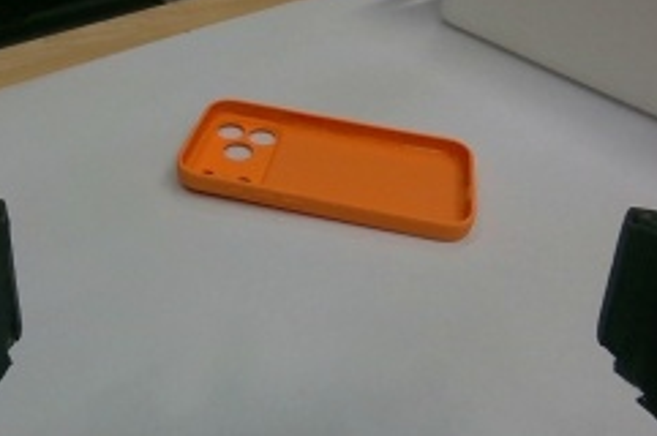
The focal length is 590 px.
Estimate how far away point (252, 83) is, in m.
0.394
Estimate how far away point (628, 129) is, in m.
0.359
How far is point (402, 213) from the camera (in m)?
0.299
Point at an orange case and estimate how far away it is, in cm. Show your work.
Pixel: (336, 170)
Opposite edges: (187, 142), (474, 194)
Size in pixels = sqrt((474 - 187)**2 + (194 - 142)**2) = 292 px
Real size ~ 15.6 cm
Depth = focal length * real size / size in pixels = 590 * 15.6 / 292 = 31.5 cm
